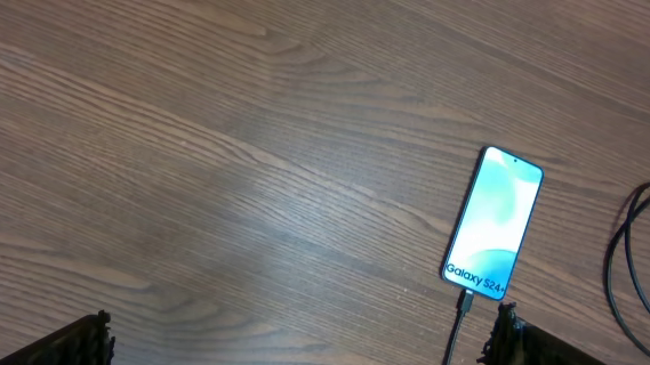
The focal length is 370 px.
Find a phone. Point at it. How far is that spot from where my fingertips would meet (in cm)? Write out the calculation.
Where the fingertips would meet: pixel (286, 337), depth ≈ 9.5 cm
Phone: pixel (486, 244), depth ≈ 39.6 cm
Forward = object depth − fingertip depth = 39.6 − 9.5 = 30.1 cm
Right of the fingertips ≈ 21.1 cm
Down from the fingertips ≈ 0.8 cm
Total distance = √(forward² + right² + down²) = √(30.1² + 21.1² + 0.8²) = 36.8 cm
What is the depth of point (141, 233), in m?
0.36
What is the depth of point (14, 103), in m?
0.35
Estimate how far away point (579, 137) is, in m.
0.43
